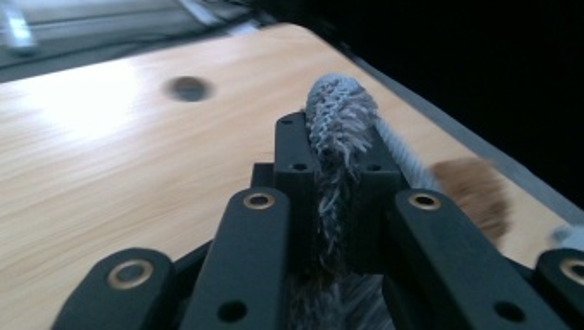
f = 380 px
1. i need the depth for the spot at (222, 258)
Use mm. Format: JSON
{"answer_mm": 62}
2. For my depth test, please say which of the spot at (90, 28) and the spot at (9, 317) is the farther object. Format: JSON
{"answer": "spot at (90, 28)"}
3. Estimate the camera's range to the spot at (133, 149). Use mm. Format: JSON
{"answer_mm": 357}
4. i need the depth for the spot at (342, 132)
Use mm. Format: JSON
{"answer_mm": 100}
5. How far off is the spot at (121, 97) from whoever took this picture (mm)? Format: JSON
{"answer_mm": 402}
